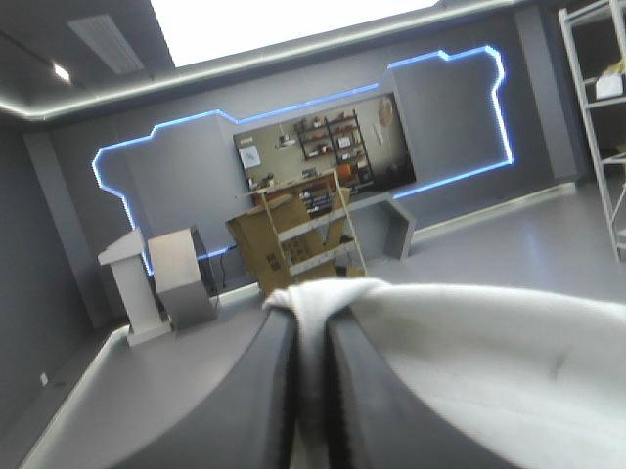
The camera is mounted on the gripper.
Estimate the camera's range to the point at <608, 287>. Measure in centimetres. Number only. 305
Estimate the camera's range to the point at <70, 135>. Measure in centimetres. Number only. 540
Estimate the camera's range to the point at <387, 409>. Measure in centimetres. Number only. 7
Estimate the camera's range to the point at <140, 107>. Measure in centimetres. Number only. 534
